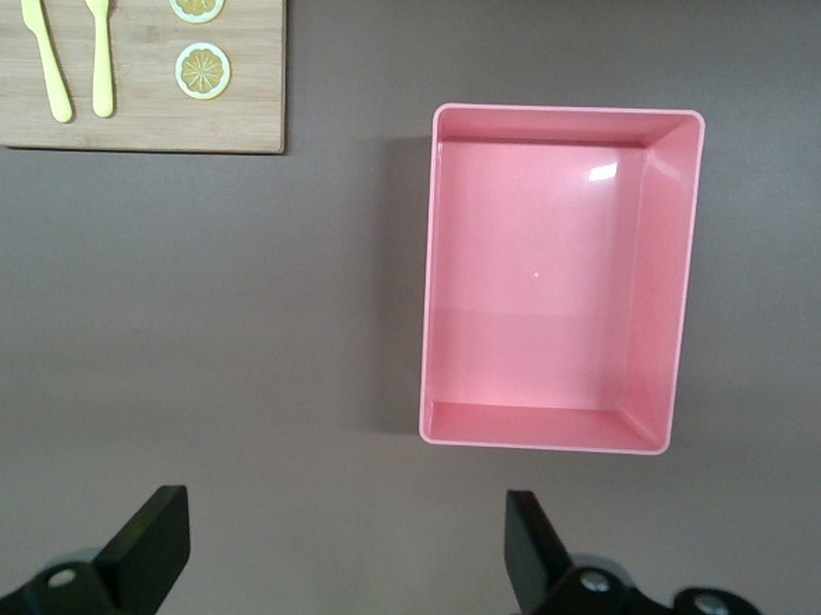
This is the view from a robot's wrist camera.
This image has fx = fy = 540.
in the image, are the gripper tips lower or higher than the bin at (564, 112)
lower
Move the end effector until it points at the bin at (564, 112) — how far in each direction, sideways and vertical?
176 mm right, then 196 mm up
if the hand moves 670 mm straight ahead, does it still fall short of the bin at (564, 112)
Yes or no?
no
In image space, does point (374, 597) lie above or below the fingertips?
below
